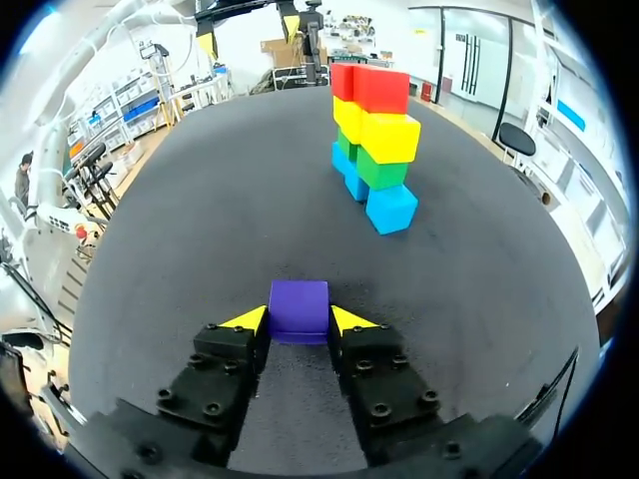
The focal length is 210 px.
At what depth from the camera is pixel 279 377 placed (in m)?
0.100

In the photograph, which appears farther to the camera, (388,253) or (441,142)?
(441,142)

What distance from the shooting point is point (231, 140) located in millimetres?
307

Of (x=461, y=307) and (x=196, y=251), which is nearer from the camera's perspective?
(x=461, y=307)

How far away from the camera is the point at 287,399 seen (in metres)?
0.091

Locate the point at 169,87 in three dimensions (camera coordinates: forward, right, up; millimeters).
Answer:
(2639, -2568, 2734)

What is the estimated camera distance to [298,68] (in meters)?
2.702

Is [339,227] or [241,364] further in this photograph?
[339,227]

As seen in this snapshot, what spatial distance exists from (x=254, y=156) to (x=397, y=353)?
266 mm

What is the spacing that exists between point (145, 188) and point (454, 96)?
188.79 inches

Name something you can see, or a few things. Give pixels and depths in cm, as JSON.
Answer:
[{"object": "blue cubes", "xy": [391, 209], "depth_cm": 14.4}, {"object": "green cubes", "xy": [379, 168], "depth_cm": 13.7}, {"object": "purple cube", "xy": [298, 304], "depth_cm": 9.5}, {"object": "yellow cubes", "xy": [389, 136], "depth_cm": 11.3}, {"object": "red cubes", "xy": [371, 87], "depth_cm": 10.2}]

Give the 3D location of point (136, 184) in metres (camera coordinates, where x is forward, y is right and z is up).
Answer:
(0.260, -0.280, 0.079)

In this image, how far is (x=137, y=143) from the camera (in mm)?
2237

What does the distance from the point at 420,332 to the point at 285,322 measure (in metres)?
0.089

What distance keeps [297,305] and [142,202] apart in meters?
0.265

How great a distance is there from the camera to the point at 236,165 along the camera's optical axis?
9.86 inches

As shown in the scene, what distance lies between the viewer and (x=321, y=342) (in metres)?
0.108

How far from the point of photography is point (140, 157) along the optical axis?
2.306 meters
